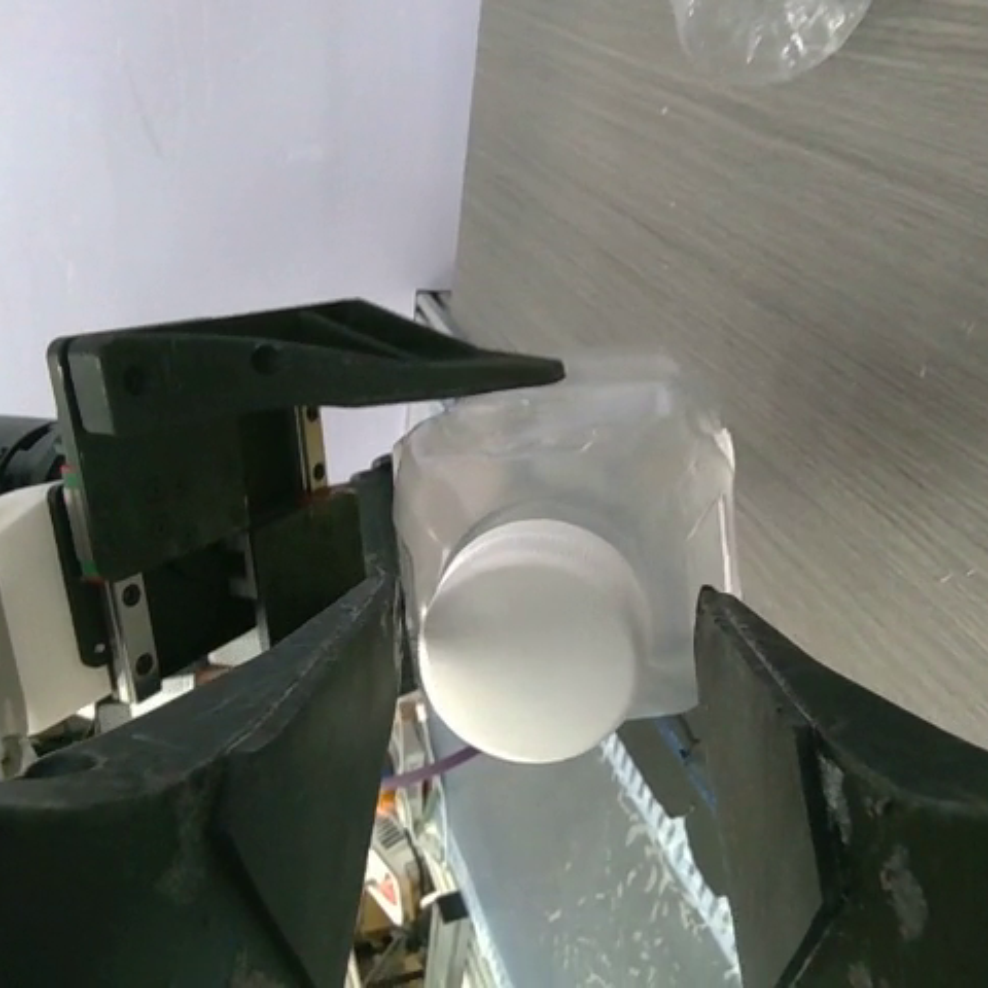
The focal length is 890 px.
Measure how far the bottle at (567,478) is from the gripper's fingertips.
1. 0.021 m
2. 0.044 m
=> 1
